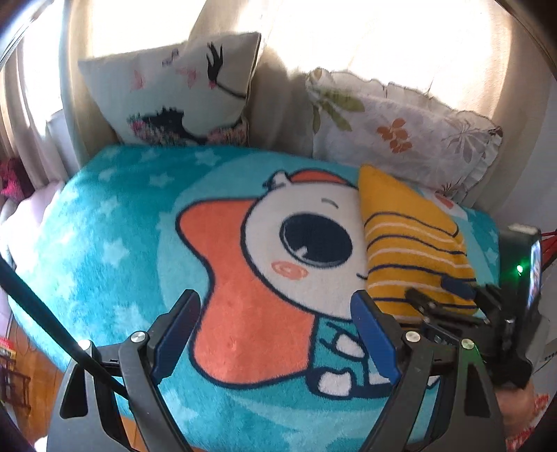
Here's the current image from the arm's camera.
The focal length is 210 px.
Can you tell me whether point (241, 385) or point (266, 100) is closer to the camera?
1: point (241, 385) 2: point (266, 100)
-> 1
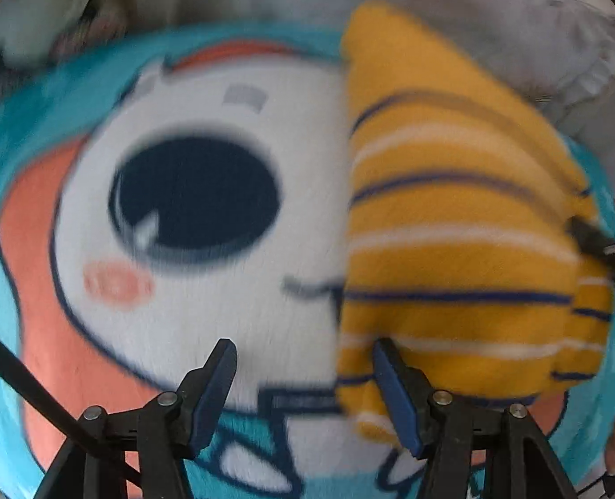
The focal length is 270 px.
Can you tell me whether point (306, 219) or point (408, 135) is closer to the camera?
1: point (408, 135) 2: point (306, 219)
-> 1
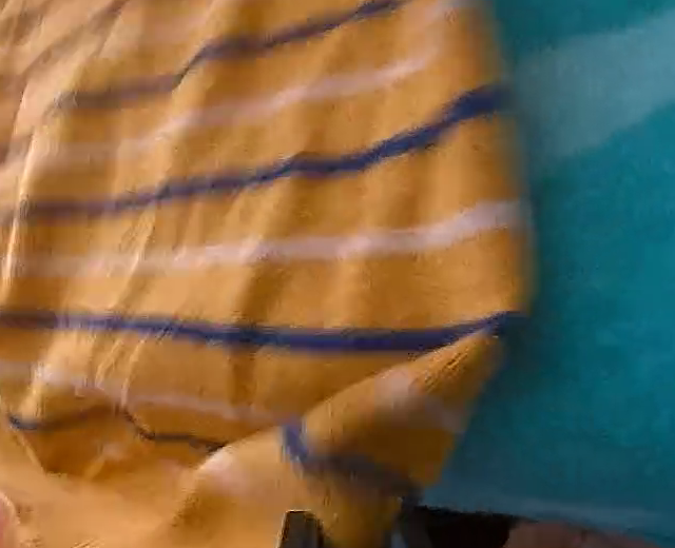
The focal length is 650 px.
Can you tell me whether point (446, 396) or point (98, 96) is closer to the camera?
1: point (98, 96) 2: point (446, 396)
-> 2
